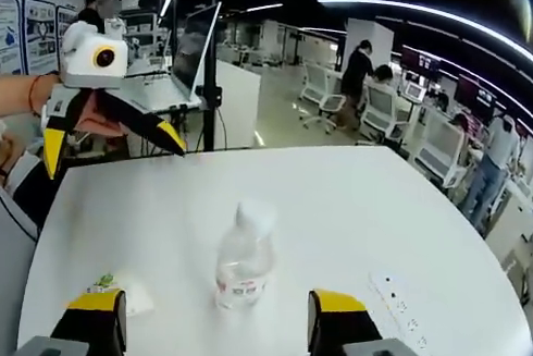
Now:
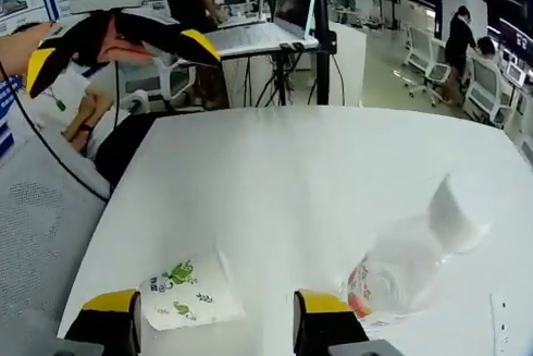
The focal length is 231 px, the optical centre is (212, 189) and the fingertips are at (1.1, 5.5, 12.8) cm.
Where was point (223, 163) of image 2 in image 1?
[126, 205]
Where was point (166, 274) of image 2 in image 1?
[96, 284]
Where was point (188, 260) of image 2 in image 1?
[109, 273]
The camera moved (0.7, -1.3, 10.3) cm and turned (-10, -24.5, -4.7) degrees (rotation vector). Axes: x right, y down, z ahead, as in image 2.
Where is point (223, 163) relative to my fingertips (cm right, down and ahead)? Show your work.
In image 1: (126, 205)
Lens distortion: small
Without the rotation = (126, 205) rotated by (10, 24.5, 4.7) degrees = (229, 162)
Disparity in x = 229 - 223 = 6 px, too small to triangulate
Depth by eye ~ 35.7 cm
Right of the camera ~ 1.6 cm
Down from the camera ~ -3.9 cm
From the fingertips = (right, down, depth) - fingertips = (1.6, -3.9, 35.7) - (1.1, 5.5, 12.8) = (0.5, -9.4, 22.9) cm
If I closed now, would that point be between the fingertips? no
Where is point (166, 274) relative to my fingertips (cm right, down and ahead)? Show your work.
In image 1: (96, 284)
Lens distortion: too large to triangulate
Depth by eye ~ 18.4 cm
Right of the camera ~ -3.9 cm
Down from the camera ~ 7.3 cm
From the fingertips = (right, down, depth) - fingertips = (-3.9, 7.3, 18.4) - (1.1, 5.5, 12.8) = (-5.0, 1.8, 5.6) cm
If I closed now, would that point be between the fingertips? no
